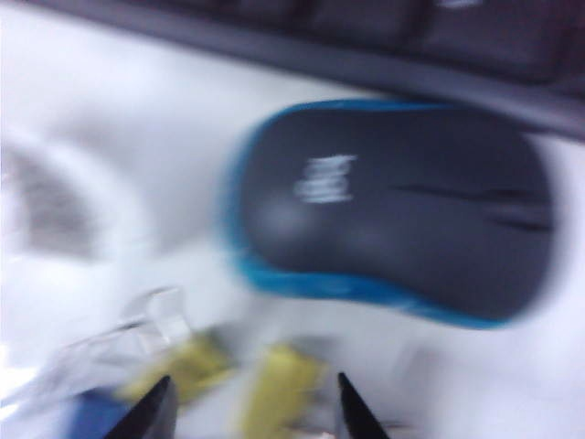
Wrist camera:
Where along the depth axis is the mouse, counting from the camera? Give it in mm.
95
How wide do my fingers need to spread to hold the mouse? Give it in mm.
51
The mouse length? Give it in mm.
84
How far away from the viewer does the keyboard sit? Give it in mm.
116
